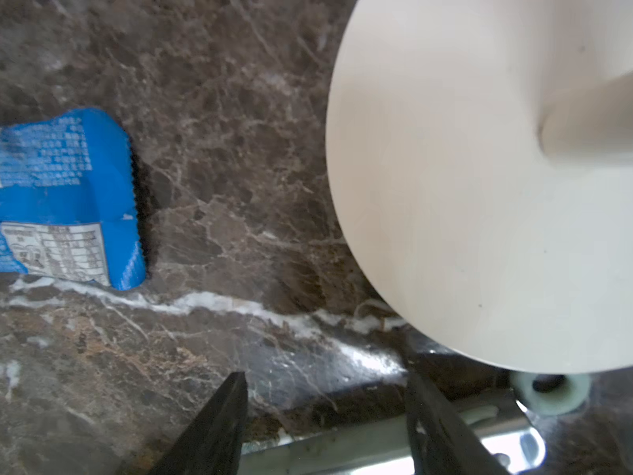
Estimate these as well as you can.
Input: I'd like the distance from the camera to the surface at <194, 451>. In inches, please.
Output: 2.5 inches.
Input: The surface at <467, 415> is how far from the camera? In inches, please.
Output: Around 3.5 inches.
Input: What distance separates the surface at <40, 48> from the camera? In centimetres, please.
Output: 10.2 centimetres from the camera.
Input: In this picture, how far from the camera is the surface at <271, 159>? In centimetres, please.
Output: 9.5 centimetres, roughly.
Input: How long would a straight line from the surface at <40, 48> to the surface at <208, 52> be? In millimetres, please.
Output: roughly 67 millimetres
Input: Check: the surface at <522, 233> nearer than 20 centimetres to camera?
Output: Yes
